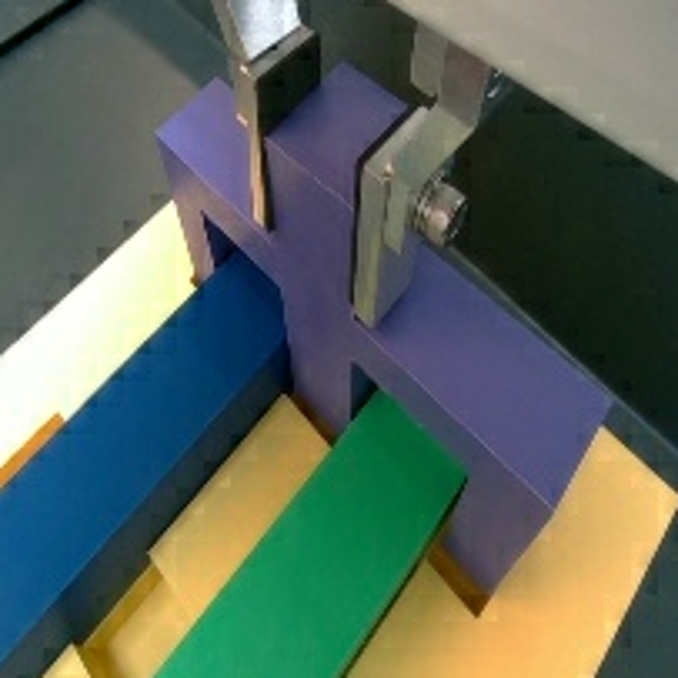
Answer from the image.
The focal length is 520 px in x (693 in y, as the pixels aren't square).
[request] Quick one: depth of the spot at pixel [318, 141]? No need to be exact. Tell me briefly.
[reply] I'd estimate 14 centimetres.
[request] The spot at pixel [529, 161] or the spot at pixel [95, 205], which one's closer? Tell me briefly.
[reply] The spot at pixel [529, 161].
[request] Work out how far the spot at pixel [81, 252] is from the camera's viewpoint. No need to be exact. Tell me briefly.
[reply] Approximately 31 centimetres.
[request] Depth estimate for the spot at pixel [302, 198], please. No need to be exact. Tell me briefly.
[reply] Roughly 14 centimetres from the viewpoint.
